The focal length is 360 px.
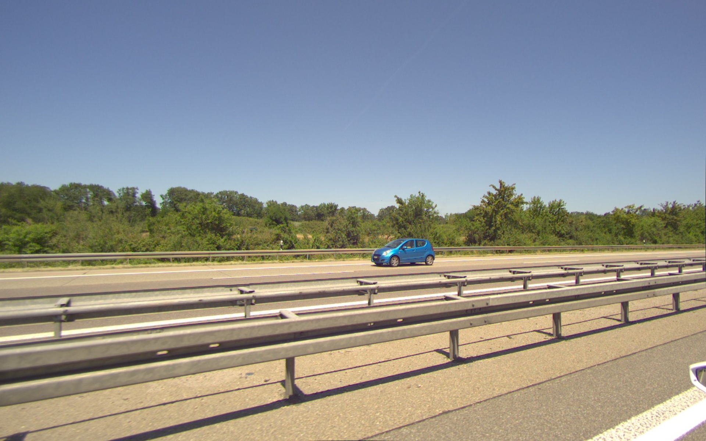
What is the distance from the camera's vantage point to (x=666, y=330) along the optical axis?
5489mm

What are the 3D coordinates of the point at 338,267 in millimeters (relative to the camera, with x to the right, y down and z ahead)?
(-812, 1951, 16660)

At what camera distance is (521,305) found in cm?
430

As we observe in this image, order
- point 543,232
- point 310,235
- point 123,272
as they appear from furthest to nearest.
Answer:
point 543,232, point 310,235, point 123,272

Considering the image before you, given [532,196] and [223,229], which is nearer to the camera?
[223,229]

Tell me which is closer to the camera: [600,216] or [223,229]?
[223,229]

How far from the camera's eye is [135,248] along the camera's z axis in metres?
21.6

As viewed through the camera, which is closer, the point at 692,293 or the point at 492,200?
the point at 692,293

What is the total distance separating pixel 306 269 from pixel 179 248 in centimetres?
1096

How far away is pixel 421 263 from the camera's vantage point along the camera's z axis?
62.4ft

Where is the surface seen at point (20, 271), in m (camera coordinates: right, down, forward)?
(-13.83, 1.89, 14.95)

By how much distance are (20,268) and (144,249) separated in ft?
20.1

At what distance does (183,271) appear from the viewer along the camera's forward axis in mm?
14715

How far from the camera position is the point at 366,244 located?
29304mm

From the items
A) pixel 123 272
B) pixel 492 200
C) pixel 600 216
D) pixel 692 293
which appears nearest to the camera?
pixel 692 293

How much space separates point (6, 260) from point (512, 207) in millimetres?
38453

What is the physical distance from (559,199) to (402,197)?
2352 cm

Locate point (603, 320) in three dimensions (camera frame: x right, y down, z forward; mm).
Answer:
(4183, 1583, 6108)

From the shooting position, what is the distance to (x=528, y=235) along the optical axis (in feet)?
133

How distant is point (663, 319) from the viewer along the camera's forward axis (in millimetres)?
6116

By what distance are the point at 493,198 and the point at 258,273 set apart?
30.4 m

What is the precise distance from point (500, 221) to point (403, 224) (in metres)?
11.8

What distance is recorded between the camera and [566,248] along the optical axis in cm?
3884
